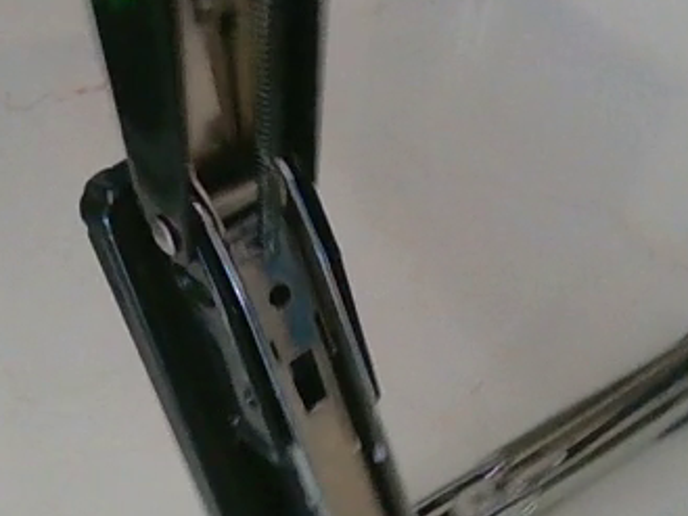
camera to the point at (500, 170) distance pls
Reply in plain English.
Its depth is about 47cm.
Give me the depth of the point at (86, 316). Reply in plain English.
It's about 36cm away.
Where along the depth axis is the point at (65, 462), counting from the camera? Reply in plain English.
The camera is 30cm from the point at (65, 462).
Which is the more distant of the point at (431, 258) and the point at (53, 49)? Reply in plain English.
The point at (53, 49) is the more distant one.
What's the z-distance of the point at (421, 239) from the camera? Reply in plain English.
Maybe 42cm.
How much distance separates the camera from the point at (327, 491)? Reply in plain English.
Depth: 13cm.
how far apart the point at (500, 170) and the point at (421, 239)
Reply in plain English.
Close to 8cm.
